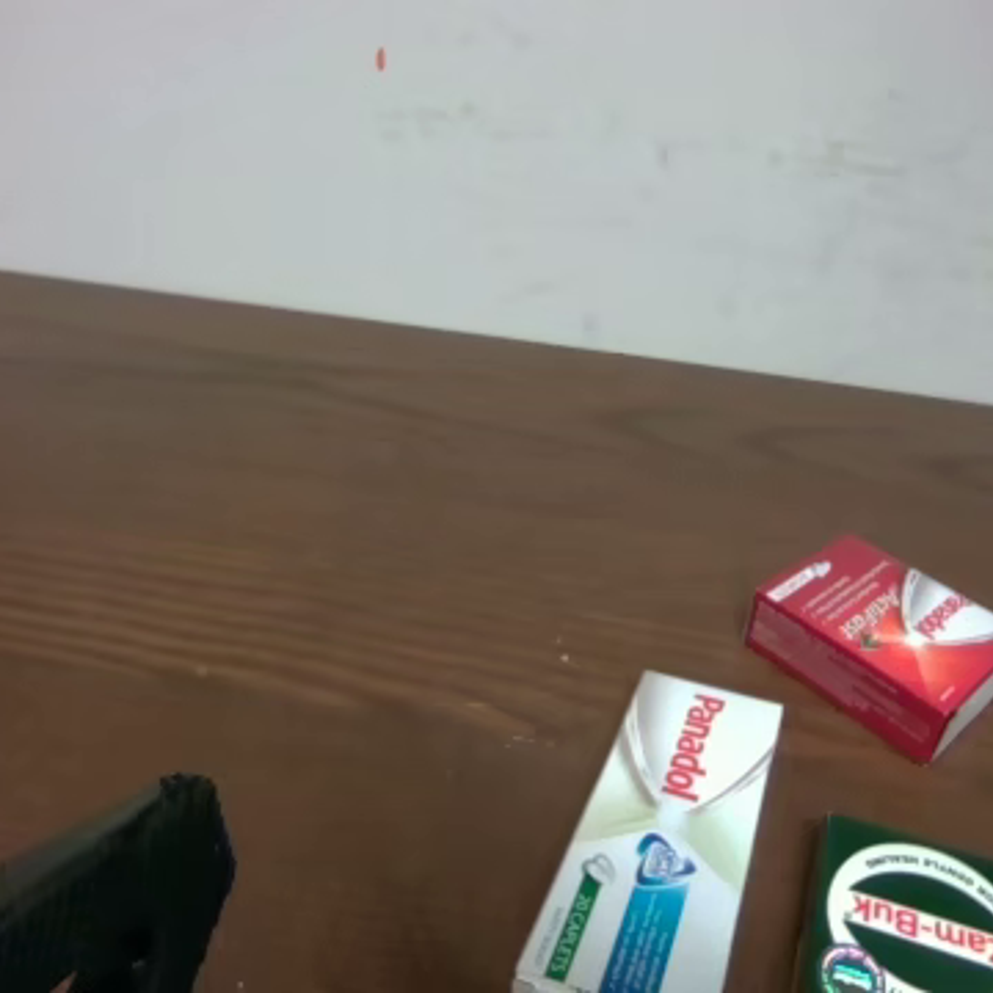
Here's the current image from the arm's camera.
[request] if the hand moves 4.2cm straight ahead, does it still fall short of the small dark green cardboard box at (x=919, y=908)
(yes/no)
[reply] yes
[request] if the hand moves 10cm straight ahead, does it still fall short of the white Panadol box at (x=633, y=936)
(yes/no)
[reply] no
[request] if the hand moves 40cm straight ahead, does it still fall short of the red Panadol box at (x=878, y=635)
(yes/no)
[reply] no
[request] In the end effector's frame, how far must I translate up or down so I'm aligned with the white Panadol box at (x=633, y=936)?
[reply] down by 13.1cm
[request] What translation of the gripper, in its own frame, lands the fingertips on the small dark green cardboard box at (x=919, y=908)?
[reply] right by 8.2cm, down by 14.0cm, forward by 10.3cm
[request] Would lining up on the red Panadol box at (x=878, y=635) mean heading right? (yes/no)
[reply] yes
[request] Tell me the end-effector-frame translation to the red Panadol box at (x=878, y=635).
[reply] right by 9.5cm, down by 12.4cm, forward by 21.3cm
